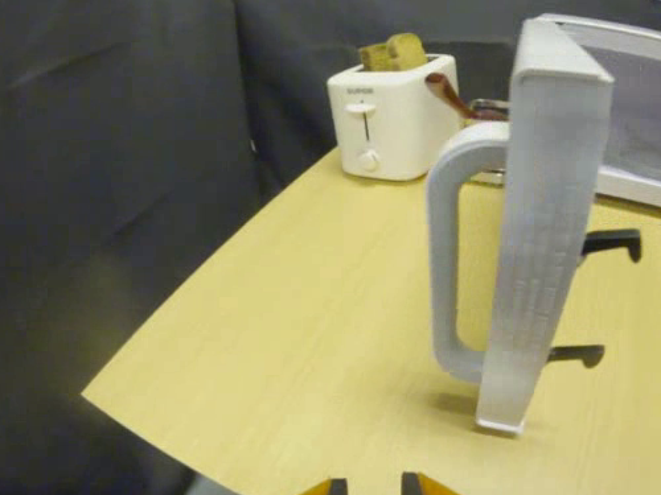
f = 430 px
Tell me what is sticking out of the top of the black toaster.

The toaster is white, not black, and bread is sticking out of its top.

The point at (583, 238) is how far from the camera? Roughly is fine.

Around 141mm

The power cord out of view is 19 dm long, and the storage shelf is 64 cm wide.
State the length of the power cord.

19 dm

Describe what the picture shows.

A pale yellow tabletop holds a white toaster with bread in it and, nearer the camera, an upright light grey panel with a handle and two black hooks, against dark fabric.

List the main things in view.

Toaster, bread, table, grey panel with handle, black hooks, dark fabric, gripper tips

How far back from the lens is the toaster at pixel (391, 120)? Roughly is fine.

Around 518mm

